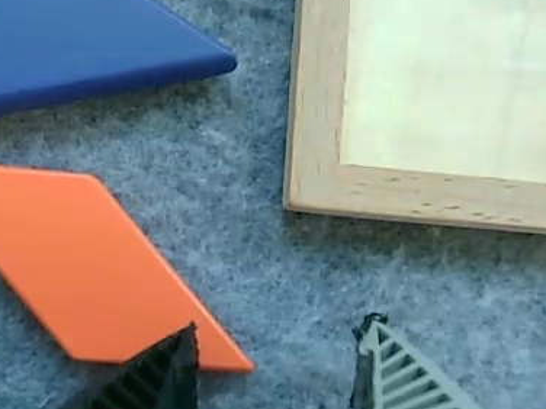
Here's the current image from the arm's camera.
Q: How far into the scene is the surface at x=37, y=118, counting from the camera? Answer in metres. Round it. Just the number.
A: 0.13
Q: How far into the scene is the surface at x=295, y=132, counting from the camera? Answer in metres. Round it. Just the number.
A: 0.13
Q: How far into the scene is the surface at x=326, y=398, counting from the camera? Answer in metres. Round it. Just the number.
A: 0.13
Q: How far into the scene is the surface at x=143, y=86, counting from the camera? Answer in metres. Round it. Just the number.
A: 0.13
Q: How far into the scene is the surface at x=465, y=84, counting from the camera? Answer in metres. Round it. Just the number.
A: 0.14
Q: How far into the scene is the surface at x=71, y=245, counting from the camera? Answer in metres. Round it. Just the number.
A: 0.12
